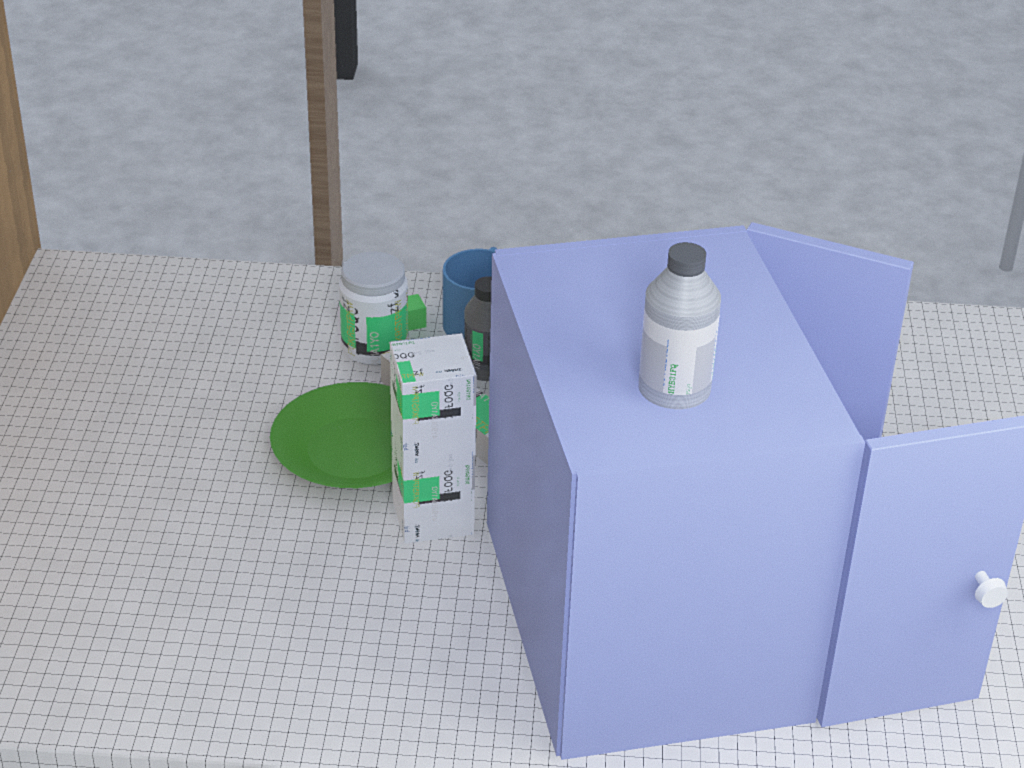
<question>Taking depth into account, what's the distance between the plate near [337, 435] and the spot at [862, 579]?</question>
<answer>Around 0.6 m.</answer>
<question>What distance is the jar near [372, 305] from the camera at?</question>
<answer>Around 2.1 m.</answer>
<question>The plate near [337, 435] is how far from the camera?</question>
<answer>Around 2.0 m.</answer>
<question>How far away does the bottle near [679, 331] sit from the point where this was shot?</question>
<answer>Around 1.5 m.</answer>
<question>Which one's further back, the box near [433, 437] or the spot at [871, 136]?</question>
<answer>The spot at [871, 136].</answer>
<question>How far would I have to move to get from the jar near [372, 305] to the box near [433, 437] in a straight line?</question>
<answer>Around 0.3 m.</answer>
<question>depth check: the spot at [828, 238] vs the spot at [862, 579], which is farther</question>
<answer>The spot at [828, 238].</answer>
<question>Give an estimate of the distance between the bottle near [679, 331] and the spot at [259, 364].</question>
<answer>Around 0.7 m.</answer>
